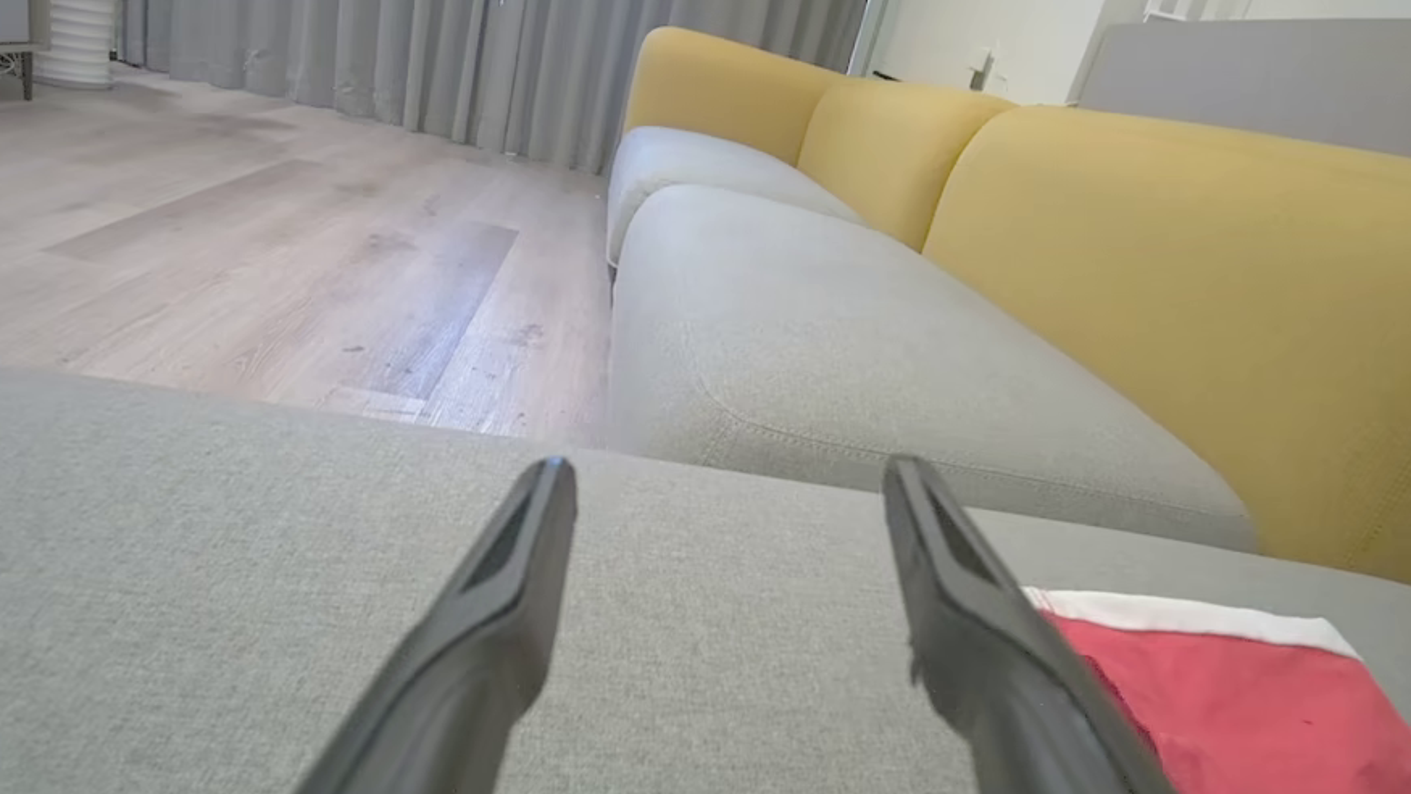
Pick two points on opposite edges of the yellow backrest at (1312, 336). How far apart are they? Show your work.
Physical size ≈ 40.6 cm
Edge pixels: (1258, 531), (1364, 152)
Apparent size = √((1364 - 1258)² + (531 - 152)²) = 394 px
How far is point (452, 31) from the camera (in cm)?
321.1
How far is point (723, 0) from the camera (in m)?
3.299
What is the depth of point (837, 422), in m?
0.627
